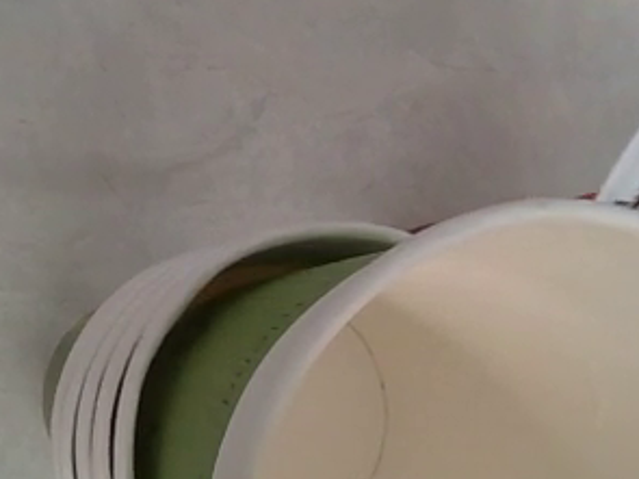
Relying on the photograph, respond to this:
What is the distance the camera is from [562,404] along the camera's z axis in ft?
0.487

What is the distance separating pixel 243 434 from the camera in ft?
0.280

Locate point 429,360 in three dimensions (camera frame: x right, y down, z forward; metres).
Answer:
(0.021, 0.023, 0.167)

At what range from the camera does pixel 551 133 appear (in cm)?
40.9

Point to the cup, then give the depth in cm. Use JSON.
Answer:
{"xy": [583, 447], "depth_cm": 14.7}

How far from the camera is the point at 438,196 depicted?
14.88 inches

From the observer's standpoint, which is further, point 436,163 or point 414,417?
point 436,163

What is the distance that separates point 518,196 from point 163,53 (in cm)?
17.4

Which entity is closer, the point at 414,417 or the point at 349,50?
the point at 414,417

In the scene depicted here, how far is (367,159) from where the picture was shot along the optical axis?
364mm

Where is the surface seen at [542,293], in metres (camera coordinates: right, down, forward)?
(0.034, 0.008, 0.135)

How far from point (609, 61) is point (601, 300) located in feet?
1.086

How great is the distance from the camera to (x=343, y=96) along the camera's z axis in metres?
0.362

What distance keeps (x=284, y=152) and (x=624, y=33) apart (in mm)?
198

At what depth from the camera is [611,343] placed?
135 mm

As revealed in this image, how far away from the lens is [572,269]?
12.4 centimetres

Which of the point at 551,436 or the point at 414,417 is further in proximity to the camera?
the point at 414,417

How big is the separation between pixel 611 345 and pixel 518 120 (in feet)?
0.917
